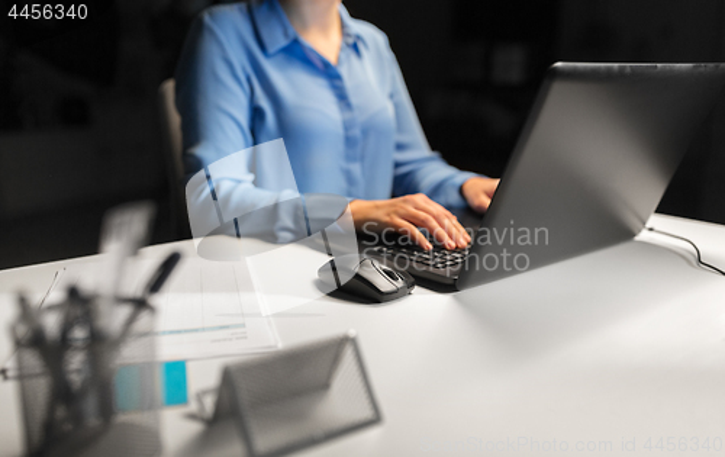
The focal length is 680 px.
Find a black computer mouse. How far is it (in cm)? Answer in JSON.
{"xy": [366, 279], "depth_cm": 69.9}
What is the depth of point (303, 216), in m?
0.870
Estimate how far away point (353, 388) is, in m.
0.491
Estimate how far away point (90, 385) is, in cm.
43.9
